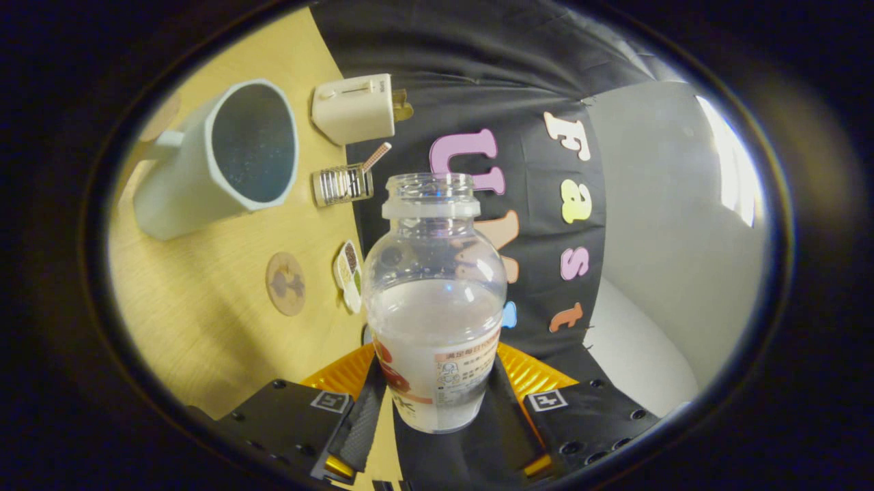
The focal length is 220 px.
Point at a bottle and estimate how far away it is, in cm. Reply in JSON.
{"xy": [432, 275], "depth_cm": 8.3}
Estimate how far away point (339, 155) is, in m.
0.498
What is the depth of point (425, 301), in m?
0.082
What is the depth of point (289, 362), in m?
0.152
